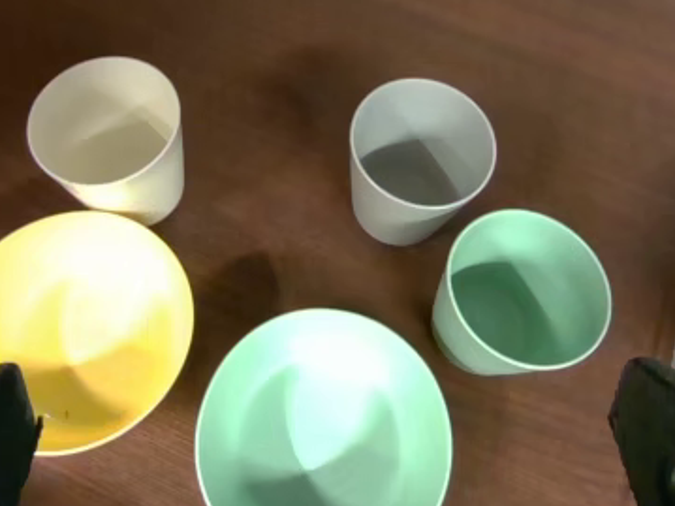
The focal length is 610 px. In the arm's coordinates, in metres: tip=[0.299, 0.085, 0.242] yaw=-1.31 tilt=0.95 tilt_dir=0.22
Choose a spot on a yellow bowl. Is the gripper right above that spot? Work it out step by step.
Yellow bowl: pixel (72, 309)
Going straight down, the gripper lands at: (296, 471)
Gap right in the picture: about -0.131 m
Gap up in the picture: about 0.083 m
Picture right, in the arm's axes = (cos(yaw), sin(yaw)) = (cos(-1.31), sin(-1.31)) = (0.258, -0.966)
Picture up, in the arm's axes = (-sin(yaw), cos(yaw)) = (0.966, 0.258)
Move = gap right * picture right + gap up * picture up = -0.131 * (0.258, -0.966) + 0.083 * (0.966, 0.258) = (0.046, 0.148) m
Target = tip + move = (0.299, 0.085) + (0.046, 0.148) = (0.345, 0.233) m
Distance to move = sqrt(0.046^2 + 0.148^2) = 0.155 m
Lined up (within 0.02 m)? 0.155 >= 0.02, so no
